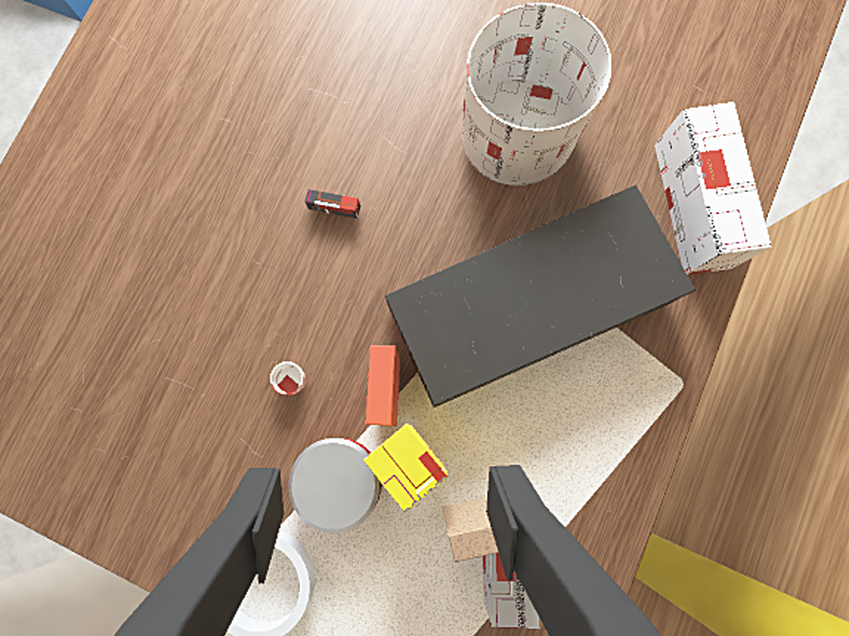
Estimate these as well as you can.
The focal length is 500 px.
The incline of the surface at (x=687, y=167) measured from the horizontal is 90°.
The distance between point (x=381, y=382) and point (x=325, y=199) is 21.7 centimetres.
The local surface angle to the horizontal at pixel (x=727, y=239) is 0°.
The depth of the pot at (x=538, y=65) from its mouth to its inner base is 9.4 centimetres.
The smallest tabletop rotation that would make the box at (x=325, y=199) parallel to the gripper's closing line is 14°.
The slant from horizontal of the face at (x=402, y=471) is 0°.
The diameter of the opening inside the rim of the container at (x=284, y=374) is 3.0 centimetres.
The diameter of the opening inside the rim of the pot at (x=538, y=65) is 12.0 centimetres.
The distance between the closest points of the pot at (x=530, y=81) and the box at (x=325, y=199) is 12.5 centimetres.
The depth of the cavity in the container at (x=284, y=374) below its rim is 1.6 centimetres.
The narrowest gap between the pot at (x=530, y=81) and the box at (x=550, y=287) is 5.8 centimetres.
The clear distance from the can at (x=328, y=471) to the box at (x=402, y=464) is 0.5 centimetres.
